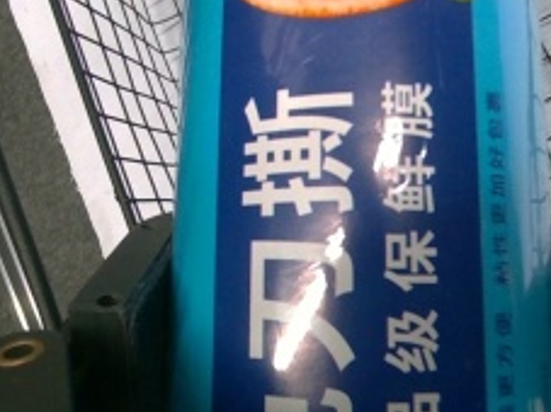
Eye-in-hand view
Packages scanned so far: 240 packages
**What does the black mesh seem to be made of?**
It seems to be made of metal wire.

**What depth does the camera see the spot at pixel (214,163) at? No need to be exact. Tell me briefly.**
Somewhere near 69 millimetres.

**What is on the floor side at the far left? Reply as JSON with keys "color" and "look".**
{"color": "grey", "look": "speckled"}

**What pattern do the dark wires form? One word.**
Grid

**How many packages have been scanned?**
So far, 240 packages have been scanned.

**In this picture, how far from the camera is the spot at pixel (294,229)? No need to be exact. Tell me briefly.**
64 millimetres, roughly.

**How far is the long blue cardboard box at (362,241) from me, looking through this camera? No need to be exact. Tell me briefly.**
Roughly 62 millimetres.

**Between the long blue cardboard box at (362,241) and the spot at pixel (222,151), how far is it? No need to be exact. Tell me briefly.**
Straight line: 22 millimetres.

